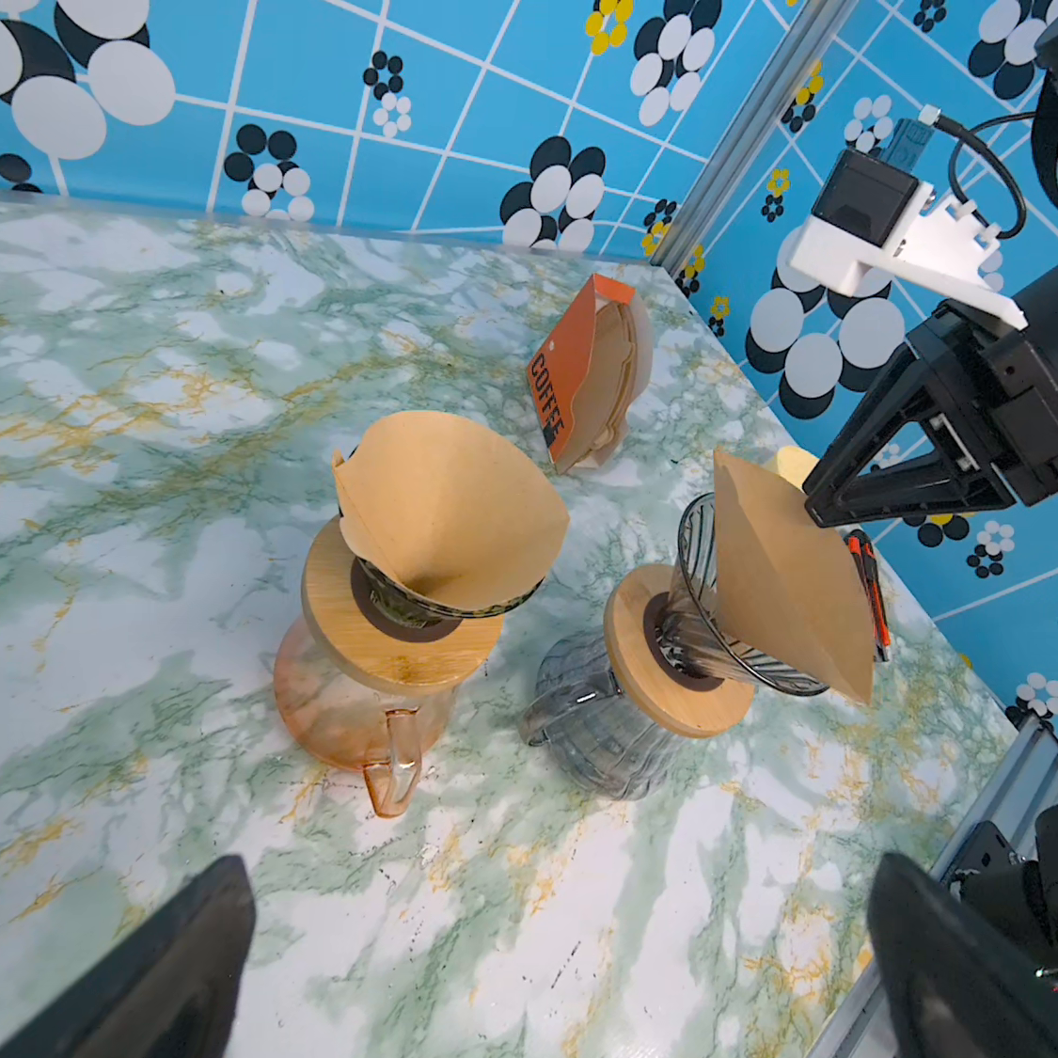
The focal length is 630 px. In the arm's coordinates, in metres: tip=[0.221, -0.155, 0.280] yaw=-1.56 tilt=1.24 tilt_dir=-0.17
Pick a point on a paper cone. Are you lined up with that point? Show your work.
Paper cone: at (452, 507)
Where the gripper would land if it went straight down: (270, 1047)
Gap right in the picture ≈ 0.014 m
Gap up in the picture ≈ 0.188 m
Picture right, in the arm's axes = (cos(yaw), sin(yaw)) = (cos(-1.56), sin(-1.56)) = (0.011, -1.000)
Picture up, in the arm's axes = (-sin(yaw), cos(yaw)) = (1.000, 0.011)
Move = gap right · picture right + gap up · picture up = 0.014 · (0.011, -1.000) + 0.188 · (1.000, 0.011) = (0.188, -0.012) m
Goal = tip + move = (0.221, -0.155) + (0.188, -0.012) = (0.409, -0.167) m
Length of the move = √(0.188² + (-0.012)²) = 0.188 m
Lined up (within 0.02 m)? 0.188 ≥ 0.02, so no
